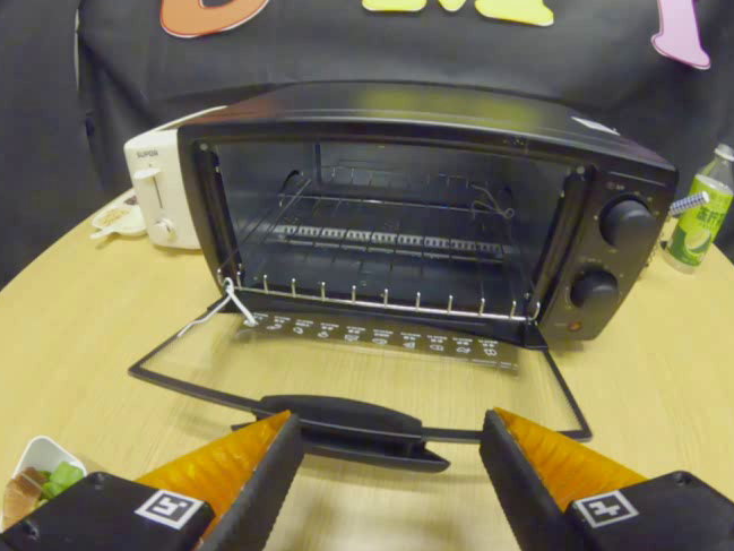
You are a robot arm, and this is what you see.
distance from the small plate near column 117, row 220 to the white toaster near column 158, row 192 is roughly 17.8 centimeters
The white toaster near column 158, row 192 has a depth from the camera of 34.3 centimeters.
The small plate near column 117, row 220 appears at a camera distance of 44.3 centimeters.
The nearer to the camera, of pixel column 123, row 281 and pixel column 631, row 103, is pixel column 123, row 281.
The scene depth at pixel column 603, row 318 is 24.2 centimeters.
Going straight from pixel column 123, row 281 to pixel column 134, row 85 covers 57.2 centimeters.
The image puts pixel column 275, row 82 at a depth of 56.3 centimeters.
